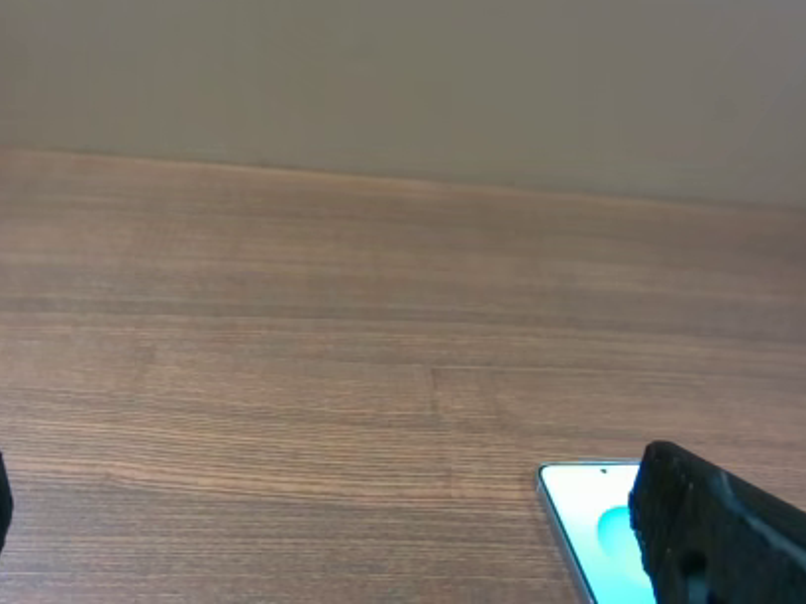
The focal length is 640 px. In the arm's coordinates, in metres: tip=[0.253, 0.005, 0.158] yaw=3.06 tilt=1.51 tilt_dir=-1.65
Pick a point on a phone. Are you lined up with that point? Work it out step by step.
Phone: at (587, 488)
Where the gripper would land if it went straight down: below the image
Gap right in the image ≈ 0.145 m
Gap up in the image ≈ 0.150 m
Image right, in the arm's axes = (cos(yaw), sin(yaw)) = (cos(3.06), sin(3.06)) = (-0.997, 0.082)
Image up, in the arm's axes = (-sin(yaw), cos(yaw)) = (-0.082, -0.997)
Move = gap right × image right + gap up × image up = 0.145 × (-0.997, 0.082) + 0.150 × (-0.082, -0.997) = (-0.157, -0.138) m
Target = tip + move = (0.253, 0.005) + (-0.157, -0.138) = (0.096, -0.133) m
Distance to move = √((-0.157)² + (-0.138)²) = 0.209 m
Lined up (within 0.02 m)? 0.209 ≥ 0.02, so no
